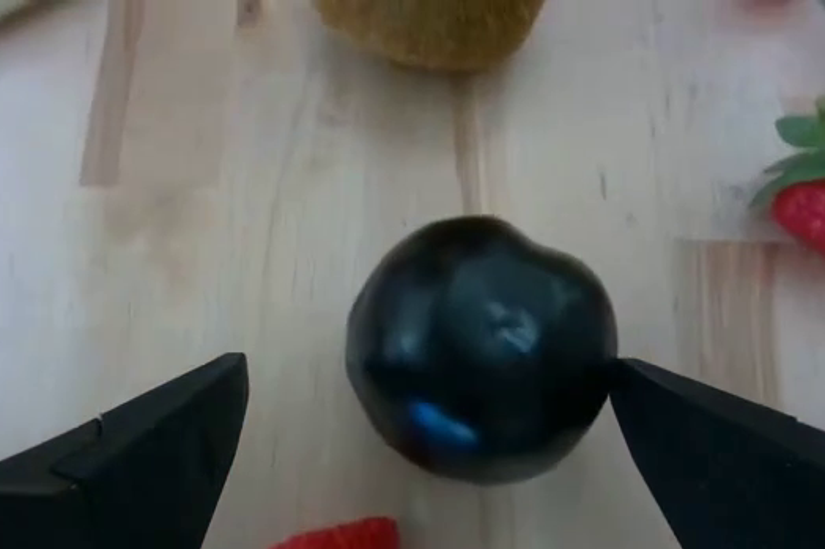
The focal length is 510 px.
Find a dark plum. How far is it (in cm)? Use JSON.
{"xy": [482, 350], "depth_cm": 8.7}
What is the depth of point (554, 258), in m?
0.098
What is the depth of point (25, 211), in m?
0.150
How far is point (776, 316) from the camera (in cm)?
13.8
